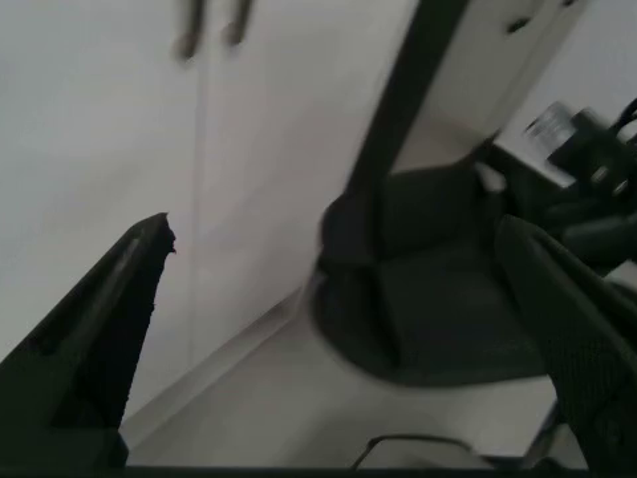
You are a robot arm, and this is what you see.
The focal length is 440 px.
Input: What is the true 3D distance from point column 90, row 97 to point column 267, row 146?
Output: 146 mm
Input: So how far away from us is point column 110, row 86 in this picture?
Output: 198 mm
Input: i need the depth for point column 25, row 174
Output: 183 mm
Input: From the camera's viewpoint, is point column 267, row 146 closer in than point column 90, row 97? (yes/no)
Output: no
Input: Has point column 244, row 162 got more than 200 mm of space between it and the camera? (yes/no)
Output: yes
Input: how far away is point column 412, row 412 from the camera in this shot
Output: 777 mm
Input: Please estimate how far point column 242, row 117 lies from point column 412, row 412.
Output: 667 mm
